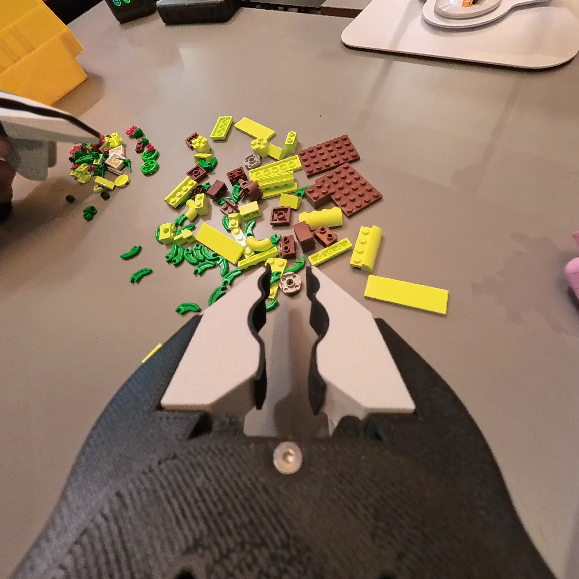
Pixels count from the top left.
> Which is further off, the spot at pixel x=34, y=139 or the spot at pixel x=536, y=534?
spot at pixel x=34, y=139
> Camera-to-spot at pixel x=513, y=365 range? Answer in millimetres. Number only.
132
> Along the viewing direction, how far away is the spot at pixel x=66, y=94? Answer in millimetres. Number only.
371
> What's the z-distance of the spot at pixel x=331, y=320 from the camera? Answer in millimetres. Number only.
92
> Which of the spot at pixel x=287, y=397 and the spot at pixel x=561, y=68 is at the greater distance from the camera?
spot at pixel x=561, y=68
